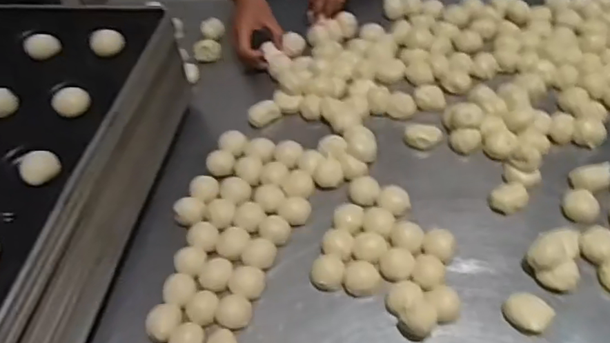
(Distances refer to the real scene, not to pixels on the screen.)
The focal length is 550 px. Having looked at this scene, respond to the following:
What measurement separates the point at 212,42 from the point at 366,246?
0.540 metres

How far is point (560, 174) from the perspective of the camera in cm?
83.0

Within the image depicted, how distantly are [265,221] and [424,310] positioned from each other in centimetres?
25.5

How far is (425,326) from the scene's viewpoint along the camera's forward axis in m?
0.632

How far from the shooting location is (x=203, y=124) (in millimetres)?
997

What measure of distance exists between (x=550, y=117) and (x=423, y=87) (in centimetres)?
20.4

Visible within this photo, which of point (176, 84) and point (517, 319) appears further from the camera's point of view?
point (176, 84)

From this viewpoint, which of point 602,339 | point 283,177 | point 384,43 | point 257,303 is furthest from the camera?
point 384,43

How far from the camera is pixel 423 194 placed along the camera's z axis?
2.628 feet

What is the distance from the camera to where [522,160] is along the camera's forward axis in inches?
30.13

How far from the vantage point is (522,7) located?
1.004 meters

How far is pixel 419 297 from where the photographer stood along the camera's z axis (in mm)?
664

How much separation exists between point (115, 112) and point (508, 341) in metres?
0.553

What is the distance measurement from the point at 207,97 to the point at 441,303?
23.87 inches

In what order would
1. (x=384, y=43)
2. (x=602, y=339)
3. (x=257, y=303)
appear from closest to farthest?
(x=602, y=339) → (x=257, y=303) → (x=384, y=43)

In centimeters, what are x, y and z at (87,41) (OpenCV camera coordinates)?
(-32.2, -19.4, 84.2)

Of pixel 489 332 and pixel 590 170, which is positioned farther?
pixel 590 170

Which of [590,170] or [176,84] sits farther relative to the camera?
[176,84]

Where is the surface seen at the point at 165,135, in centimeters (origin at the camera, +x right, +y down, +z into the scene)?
(-21.6, -5.6, 87.8)

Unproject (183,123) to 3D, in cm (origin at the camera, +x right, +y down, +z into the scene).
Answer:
(-20.3, -8.0, 94.2)

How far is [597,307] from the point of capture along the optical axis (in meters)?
0.653

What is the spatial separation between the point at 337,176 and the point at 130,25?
38.5 cm

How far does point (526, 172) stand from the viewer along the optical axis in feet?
2.500
